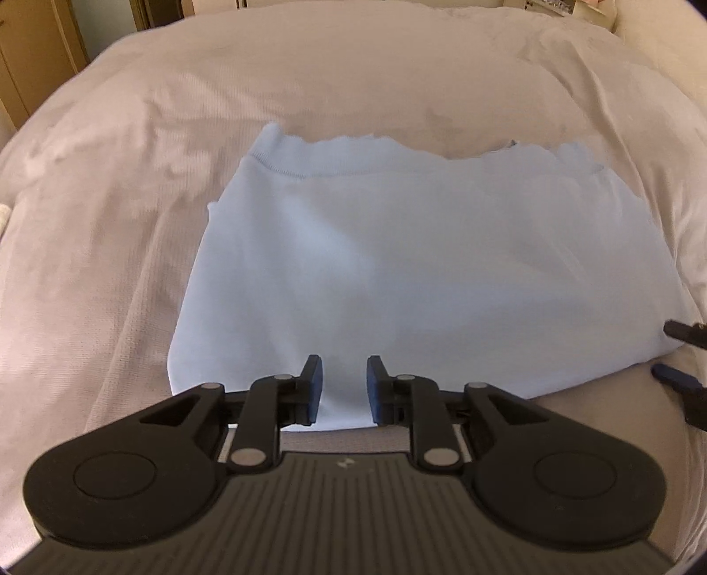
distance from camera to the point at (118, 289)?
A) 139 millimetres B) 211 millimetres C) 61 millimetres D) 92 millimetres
B
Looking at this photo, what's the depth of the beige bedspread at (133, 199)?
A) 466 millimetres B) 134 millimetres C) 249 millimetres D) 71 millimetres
C
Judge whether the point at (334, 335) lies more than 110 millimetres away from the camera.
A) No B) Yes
B
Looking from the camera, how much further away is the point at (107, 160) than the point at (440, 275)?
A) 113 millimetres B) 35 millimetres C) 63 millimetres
C
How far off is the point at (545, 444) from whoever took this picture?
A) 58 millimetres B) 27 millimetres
A
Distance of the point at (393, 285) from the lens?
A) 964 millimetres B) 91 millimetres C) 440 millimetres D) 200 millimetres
D
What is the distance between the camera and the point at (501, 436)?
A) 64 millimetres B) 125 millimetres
A
